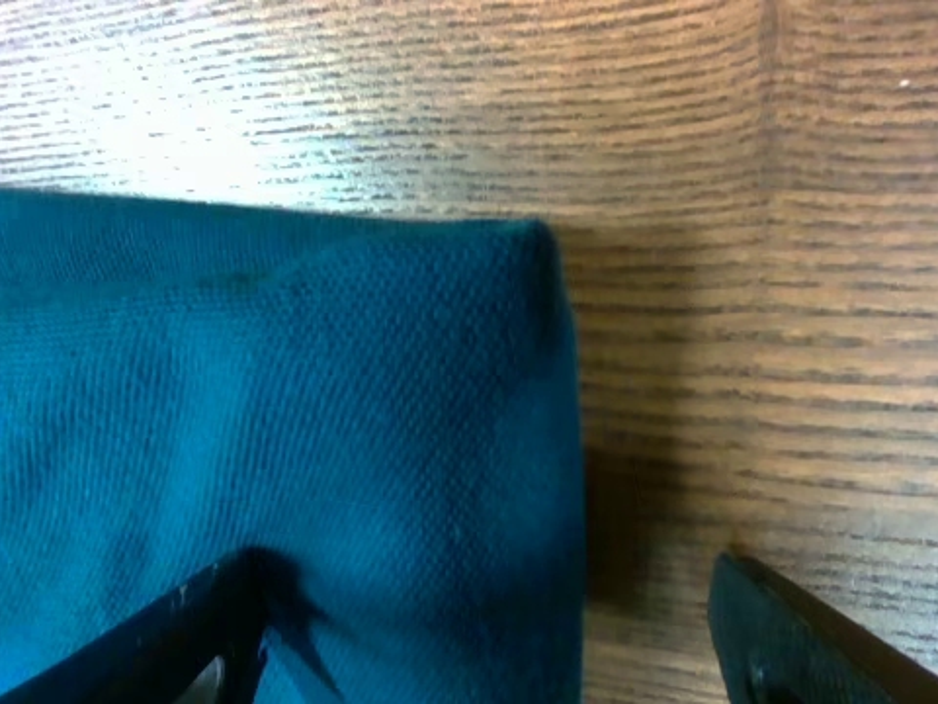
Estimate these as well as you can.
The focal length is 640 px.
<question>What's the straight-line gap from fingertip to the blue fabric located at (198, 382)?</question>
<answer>52 millimetres</answer>
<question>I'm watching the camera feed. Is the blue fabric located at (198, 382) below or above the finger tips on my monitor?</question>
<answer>above</answer>
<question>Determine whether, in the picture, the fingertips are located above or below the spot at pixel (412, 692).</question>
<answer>above</answer>
